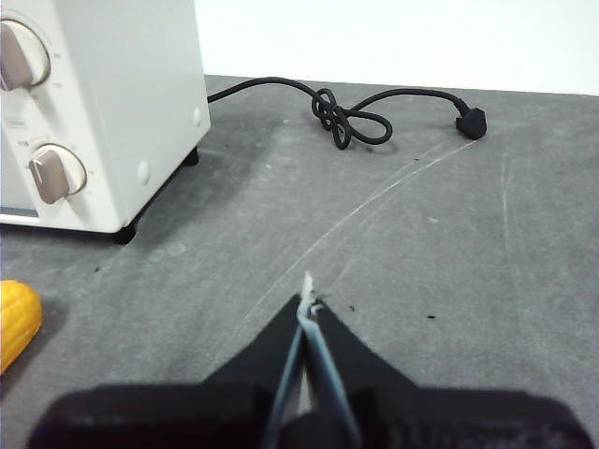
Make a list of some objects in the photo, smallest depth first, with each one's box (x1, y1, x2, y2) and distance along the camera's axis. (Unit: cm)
yellow corn cob: [0, 280, 42, 373]; 25.0 cm
white toaster oven: [0, 0, 210, 234]; 26.4 cm

